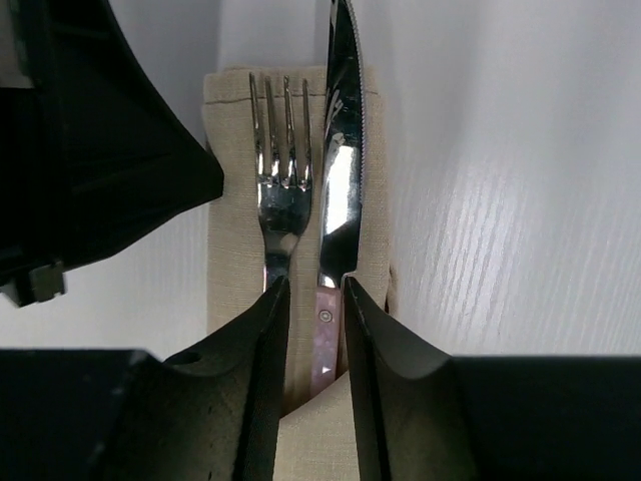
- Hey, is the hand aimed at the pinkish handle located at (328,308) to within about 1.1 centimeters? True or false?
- false
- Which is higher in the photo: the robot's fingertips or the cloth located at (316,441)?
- the robot's fingertips
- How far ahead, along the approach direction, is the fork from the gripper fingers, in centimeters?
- 3 centimeters
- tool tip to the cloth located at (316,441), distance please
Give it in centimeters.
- 8 centimeters
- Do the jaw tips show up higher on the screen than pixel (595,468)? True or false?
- true
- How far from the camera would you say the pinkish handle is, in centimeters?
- 17 centimeters
